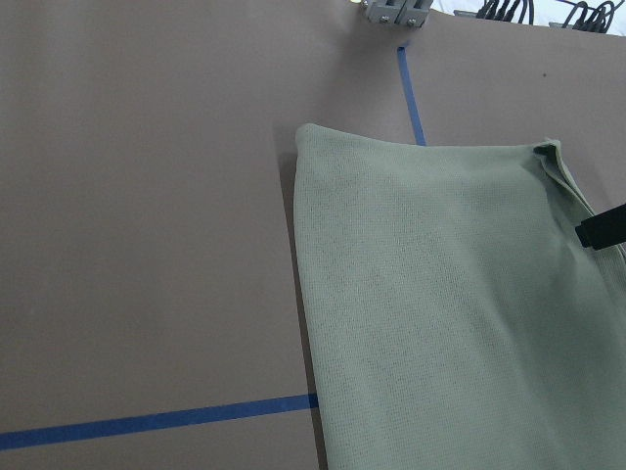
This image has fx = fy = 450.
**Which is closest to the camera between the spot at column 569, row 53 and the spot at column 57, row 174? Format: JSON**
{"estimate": "spot at column 57, row 174"}

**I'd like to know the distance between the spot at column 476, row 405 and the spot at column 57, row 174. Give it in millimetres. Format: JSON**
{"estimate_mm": 376}

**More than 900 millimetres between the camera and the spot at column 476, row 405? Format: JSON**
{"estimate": false}

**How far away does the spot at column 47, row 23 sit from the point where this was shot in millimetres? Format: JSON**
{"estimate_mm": 398}

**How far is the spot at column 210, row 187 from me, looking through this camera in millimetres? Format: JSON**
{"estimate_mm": 379}

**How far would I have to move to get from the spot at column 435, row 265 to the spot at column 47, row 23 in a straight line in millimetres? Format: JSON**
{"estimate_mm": 403}

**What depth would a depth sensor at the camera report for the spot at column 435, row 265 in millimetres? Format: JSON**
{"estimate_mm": 402}

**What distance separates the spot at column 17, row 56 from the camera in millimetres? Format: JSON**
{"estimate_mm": 380}

